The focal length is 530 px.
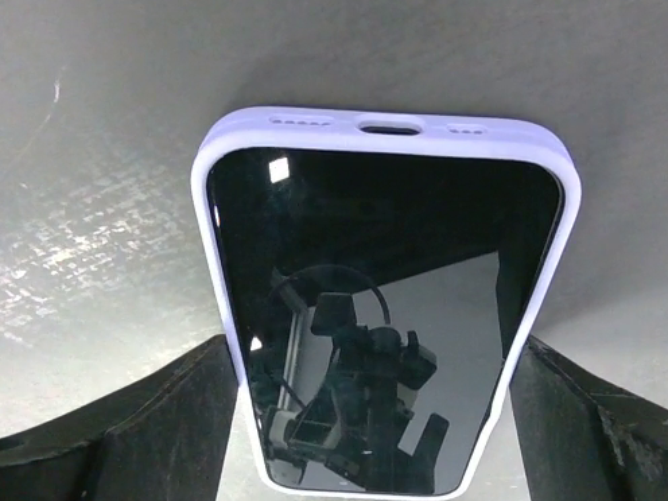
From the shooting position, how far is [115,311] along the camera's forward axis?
0.150m

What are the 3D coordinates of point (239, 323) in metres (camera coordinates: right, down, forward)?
(-0.023, 0.018, 0.131)

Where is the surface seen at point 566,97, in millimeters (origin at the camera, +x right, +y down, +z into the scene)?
(43, -28, 96)

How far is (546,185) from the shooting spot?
0.099 metres

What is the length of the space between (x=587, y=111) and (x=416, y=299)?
53 millimetres

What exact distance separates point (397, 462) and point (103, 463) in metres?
0.117

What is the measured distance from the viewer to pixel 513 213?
10.3 centimetres

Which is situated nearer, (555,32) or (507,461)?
(555,32)

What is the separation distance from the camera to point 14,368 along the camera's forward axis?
17.4cm

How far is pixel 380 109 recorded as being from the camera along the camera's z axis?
0.334 feet

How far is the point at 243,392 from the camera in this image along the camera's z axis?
150 millimetres

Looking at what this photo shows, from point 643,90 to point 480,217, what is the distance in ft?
0.122

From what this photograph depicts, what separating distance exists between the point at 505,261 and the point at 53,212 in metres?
0.104

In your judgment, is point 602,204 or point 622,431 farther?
point 602,204

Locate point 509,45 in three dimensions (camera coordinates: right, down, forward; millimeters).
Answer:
(31, -36, 91)

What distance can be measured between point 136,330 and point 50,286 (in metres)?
0.025

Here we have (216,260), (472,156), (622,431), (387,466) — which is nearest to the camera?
(622,431)

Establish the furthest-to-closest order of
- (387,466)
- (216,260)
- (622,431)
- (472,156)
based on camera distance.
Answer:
(387,466) → (216,260) → (472,156) → (622,431)

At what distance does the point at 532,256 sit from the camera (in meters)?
0.111

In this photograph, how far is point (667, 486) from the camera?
6.1 cm

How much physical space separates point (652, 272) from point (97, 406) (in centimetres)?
12.4

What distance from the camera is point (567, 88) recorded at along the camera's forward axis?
0.095 m

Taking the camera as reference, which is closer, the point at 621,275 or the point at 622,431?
the point at 622,431
